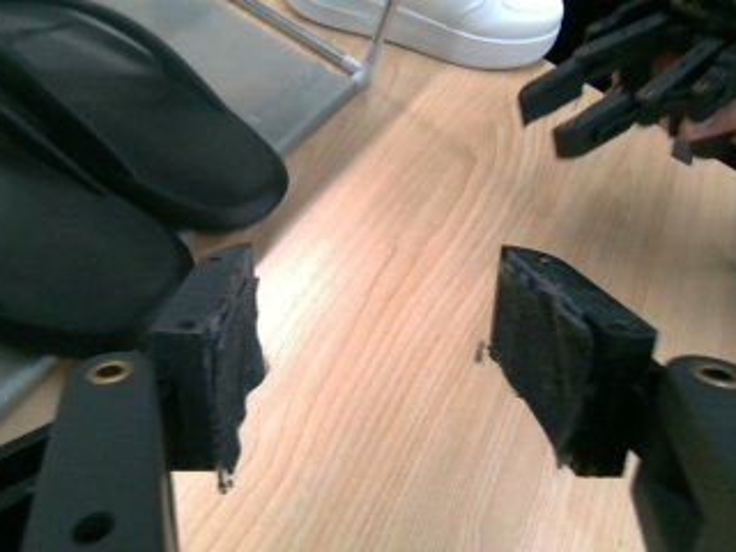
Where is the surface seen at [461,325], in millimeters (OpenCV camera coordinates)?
(59, 32, 325)

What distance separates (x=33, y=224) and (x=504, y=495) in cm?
28.1

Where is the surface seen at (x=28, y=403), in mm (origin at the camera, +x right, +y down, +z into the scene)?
(-162, 61, 224)

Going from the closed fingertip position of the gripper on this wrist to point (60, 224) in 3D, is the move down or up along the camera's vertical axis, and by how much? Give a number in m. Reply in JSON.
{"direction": "up", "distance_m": 0.028}

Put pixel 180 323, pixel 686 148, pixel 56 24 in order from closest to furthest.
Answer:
pixel 180 323 < pixel 56 24 < pixel 686 148

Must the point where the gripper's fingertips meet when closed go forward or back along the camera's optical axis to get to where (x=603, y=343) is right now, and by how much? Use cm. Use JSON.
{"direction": "back", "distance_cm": 3.8}

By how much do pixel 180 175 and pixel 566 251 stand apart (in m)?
0.28

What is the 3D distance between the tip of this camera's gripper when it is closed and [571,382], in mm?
46

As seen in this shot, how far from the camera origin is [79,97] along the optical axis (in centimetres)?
28.2

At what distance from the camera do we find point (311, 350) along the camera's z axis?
28.4 centimetres

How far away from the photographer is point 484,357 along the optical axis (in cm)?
31.8

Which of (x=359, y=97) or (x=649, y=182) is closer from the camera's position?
(x=359, y=97)

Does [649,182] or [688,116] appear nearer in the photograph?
[688,116]

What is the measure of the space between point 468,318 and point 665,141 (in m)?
0.34

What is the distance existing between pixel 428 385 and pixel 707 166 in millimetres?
410

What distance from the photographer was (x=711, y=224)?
0.47 meters

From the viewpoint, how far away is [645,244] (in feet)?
1.39

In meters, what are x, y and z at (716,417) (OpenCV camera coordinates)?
(0.042, 0.017, 0.063)

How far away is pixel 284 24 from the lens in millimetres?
431

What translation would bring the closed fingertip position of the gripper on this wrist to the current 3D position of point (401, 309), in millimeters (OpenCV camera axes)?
(20, 19, 206)

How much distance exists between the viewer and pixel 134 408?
0.06 metres

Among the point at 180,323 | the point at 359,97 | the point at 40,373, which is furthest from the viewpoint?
the point at 359,97

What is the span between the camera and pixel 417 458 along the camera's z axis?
0.27 m

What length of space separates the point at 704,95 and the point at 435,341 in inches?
7.35

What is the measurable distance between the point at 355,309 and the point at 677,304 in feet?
0.85

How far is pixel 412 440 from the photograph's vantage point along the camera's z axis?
275 millimetres

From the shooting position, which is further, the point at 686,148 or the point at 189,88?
the point at 686,148
